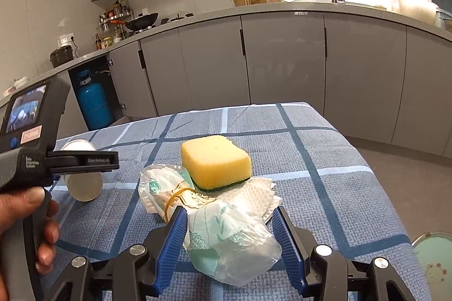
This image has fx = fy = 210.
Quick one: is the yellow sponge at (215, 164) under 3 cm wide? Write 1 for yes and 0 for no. 0
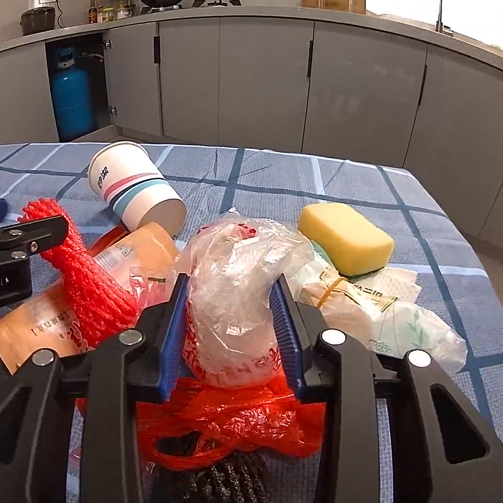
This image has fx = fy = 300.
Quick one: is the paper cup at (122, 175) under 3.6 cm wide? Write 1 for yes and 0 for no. 0
